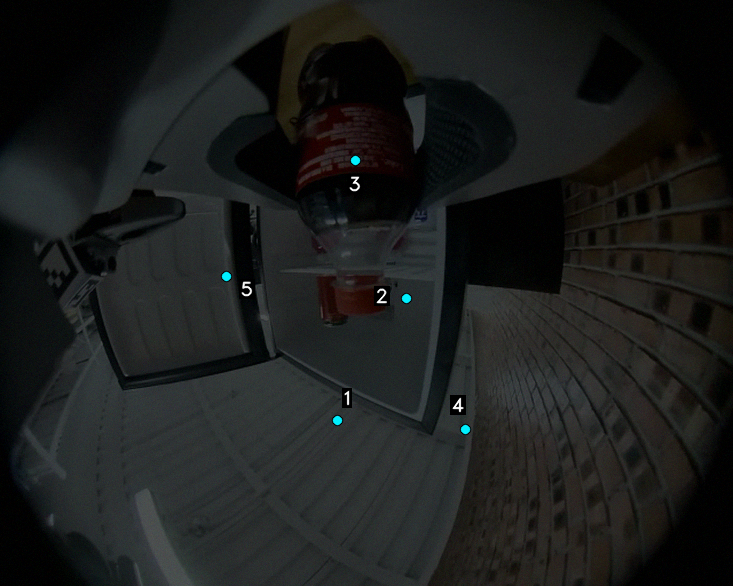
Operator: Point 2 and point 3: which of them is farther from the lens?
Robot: Point 2 sits farther back.
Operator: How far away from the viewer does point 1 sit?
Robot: Looks like 174 centimeters.
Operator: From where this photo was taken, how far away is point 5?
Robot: Its depth is about 31 centimeters.
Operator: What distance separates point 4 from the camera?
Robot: Depth: 136 centimeters.
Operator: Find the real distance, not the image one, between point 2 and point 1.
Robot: Roughly 202 centimeters.
